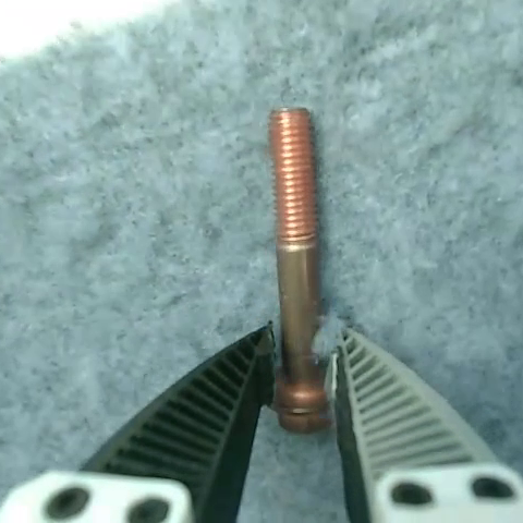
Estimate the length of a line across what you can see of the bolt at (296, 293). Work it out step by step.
Real span ~ 7.3 cm
Opposite edges: (288, 109), (302, 432)
Span in pixels = sqrt((302 - 288)**2 + (432 - 109)**2) = 323 px
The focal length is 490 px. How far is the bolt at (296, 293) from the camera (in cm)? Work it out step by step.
Distance from the camera = focal length * real span / span in pixels = 490 * 7.3 / 323 = 11.1 cm
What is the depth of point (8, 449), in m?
0.144
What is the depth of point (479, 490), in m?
0.073
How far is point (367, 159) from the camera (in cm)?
11.0
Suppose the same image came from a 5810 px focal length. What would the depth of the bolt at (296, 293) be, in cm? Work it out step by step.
Distance from the camera = focal length * real span / span in pixels = 5810 * 7.3 / 323 = 131.3 cm
